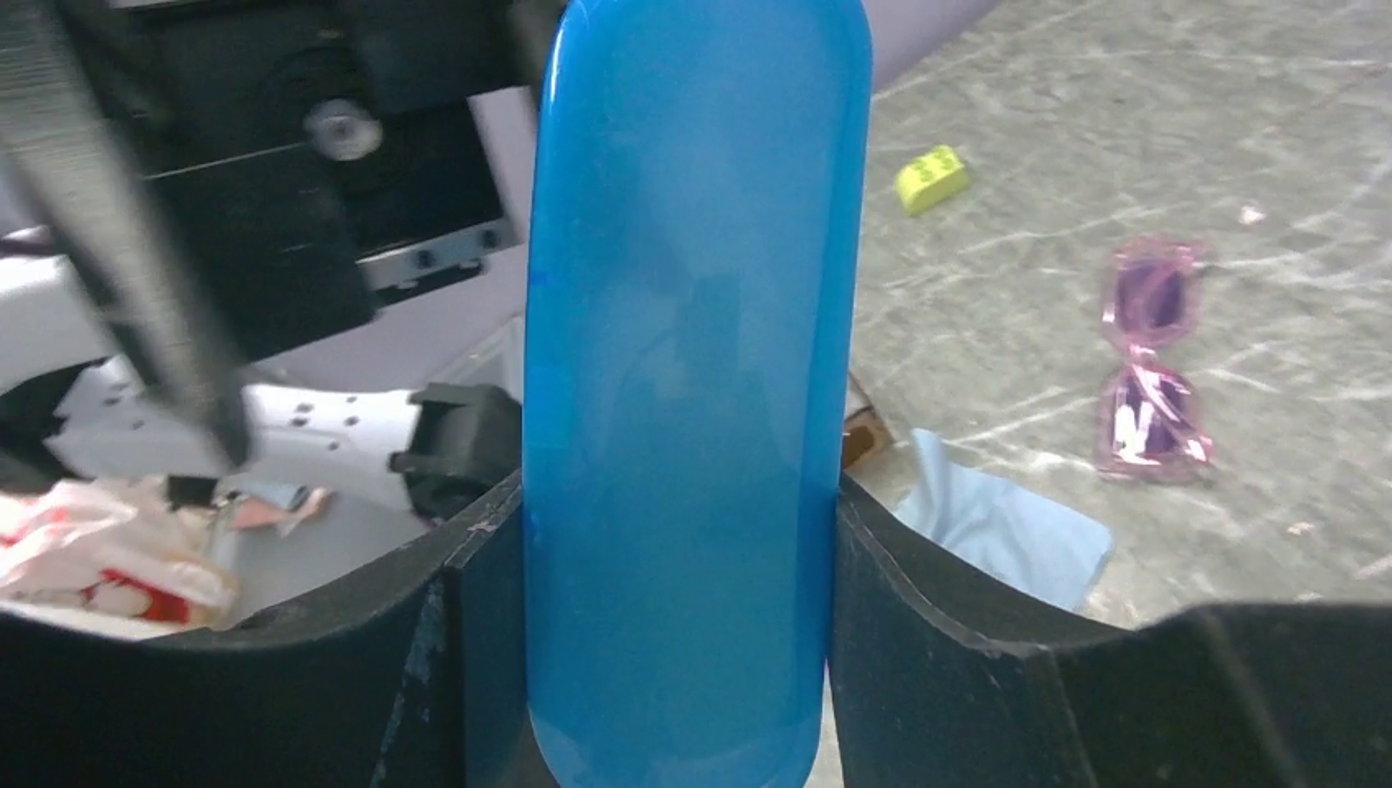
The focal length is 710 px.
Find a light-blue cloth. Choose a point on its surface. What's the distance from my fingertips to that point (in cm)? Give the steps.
Where the fingertips would meet: pixel (681, 480), depth ≈ 14.9 cm
Light-blue cloth: pixel (1011, 532), depth ≈ 37.1 cm
Forward = object depth − fingertip depth = 37.1 − 14.9 = 22.2 cm
Right of the fingertips ≈ 16.4 cm
Down from the fingertips ≈ 5.5 cm
Total distance = √(forward² + right² + down²) = √(22.2² + 16.4² + 5.5²) = 28.1 cm
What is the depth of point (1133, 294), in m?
0.407
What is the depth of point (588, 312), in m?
0.115
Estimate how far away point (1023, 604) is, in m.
0.076
